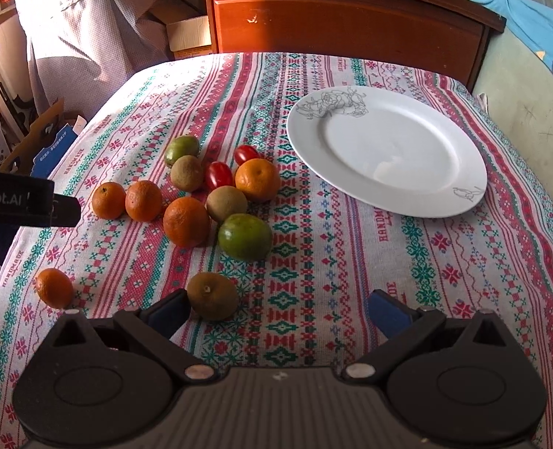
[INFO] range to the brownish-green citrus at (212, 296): 5 inches
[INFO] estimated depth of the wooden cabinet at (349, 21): 12 inches
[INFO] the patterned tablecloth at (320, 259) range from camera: 7 inches
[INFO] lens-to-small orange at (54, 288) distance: 5 inches
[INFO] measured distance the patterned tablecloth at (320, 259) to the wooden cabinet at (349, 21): 14 inches
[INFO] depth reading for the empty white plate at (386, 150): 9 inches
